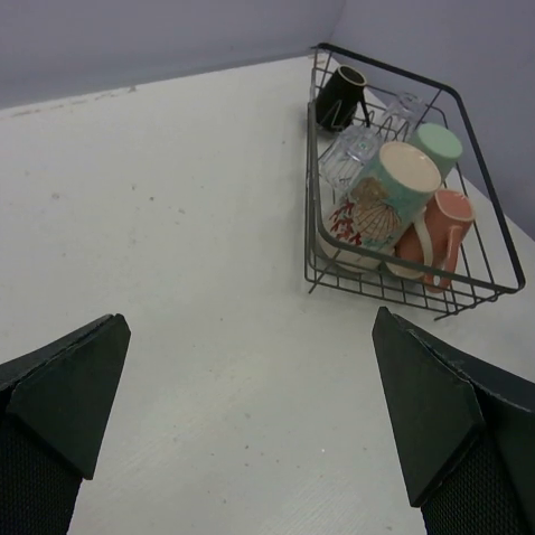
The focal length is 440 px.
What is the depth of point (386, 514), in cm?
41.1
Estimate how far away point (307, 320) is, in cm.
50.7
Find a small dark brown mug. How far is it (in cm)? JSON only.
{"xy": [340, 97], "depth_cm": 65.1}
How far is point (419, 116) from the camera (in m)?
0.687
